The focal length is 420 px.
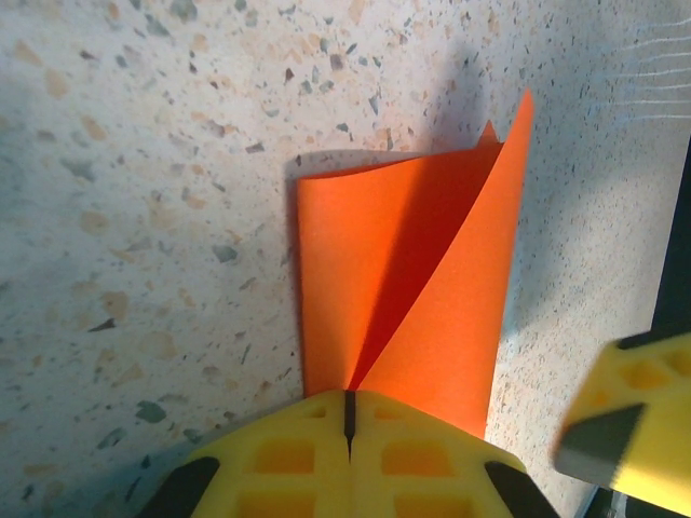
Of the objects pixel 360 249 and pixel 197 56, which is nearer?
pixel 197 56

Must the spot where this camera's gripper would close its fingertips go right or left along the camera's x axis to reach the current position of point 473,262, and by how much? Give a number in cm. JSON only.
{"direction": "right", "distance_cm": 3.4}

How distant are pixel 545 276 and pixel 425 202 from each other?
0.111 metres

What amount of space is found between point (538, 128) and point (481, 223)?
5.8cm

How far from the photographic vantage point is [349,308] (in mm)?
89

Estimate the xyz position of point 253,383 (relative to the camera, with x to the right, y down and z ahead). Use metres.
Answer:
(-0.017, 0.023, 0.077)

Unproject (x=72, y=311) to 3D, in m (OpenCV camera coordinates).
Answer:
(-0.035, 0.007, 0.053)

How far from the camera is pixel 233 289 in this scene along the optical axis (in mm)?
70

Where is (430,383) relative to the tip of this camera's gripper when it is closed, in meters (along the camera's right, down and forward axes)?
(0.022, 0.000, 0.023)

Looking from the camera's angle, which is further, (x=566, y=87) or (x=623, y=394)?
(x=566, y=87)

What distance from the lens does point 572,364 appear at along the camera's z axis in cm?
25.1

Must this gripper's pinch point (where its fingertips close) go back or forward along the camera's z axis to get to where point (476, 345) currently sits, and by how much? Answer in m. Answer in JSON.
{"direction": "forward", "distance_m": 0.033}

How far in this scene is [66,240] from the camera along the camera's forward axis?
51 millimetres

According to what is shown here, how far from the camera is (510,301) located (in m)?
0.160

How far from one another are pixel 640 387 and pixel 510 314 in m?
0.056

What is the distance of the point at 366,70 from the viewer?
8.3 centimetres

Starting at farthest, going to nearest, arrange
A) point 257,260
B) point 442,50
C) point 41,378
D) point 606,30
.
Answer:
point 606,30, point 442,50, point 257,260, point 41,378

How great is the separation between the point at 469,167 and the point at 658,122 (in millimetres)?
290

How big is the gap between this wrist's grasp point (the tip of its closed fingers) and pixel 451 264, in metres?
0.046

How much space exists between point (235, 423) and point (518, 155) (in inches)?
4.27

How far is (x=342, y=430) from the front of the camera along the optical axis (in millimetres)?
71

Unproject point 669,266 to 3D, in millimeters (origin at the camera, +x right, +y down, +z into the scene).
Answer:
(436, 10, 559)

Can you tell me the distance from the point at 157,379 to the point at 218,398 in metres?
0.012

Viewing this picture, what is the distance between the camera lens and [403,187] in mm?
94

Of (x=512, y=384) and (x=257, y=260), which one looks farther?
(x=512, y=384)

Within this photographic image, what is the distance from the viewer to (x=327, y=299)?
84 mm

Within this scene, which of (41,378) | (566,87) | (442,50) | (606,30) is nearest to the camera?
(41,378)
